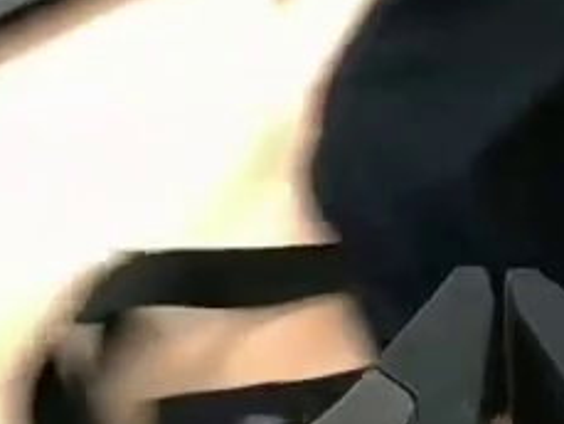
Farther one, pixel 45,124 or pixel 562,247?
A. pixel 562,247 B. pixel 45,124

B. pixel 45,124

Farther one, pixel 217,279 or pixel 370,188?
A. pixel 370,188 B. pixel 217,279

B. pixel 217,279

Farther one, pixel 144,94 or pixel 518,104?
A. pixel 144,94 B. pixel 518,104

A. pixel 144,94

